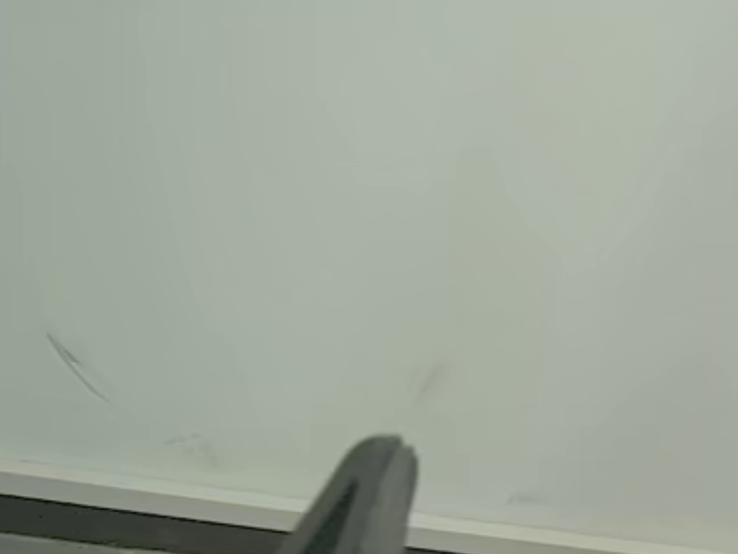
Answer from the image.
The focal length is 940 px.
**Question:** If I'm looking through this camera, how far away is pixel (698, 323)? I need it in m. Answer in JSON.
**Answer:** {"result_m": 0.588}

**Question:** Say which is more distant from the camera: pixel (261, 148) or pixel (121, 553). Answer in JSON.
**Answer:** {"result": "pixel (121, 553)"}

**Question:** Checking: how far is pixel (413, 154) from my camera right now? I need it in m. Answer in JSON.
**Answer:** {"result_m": 0.591}

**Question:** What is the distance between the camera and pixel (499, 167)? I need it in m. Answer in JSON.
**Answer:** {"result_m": 0.580}

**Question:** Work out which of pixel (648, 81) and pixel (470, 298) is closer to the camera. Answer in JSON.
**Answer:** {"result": "pixel (648, 81)"}

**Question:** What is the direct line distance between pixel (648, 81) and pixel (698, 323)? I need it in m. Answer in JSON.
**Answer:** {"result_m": 0.162}

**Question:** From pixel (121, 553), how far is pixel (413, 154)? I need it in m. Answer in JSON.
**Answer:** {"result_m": 0.409}

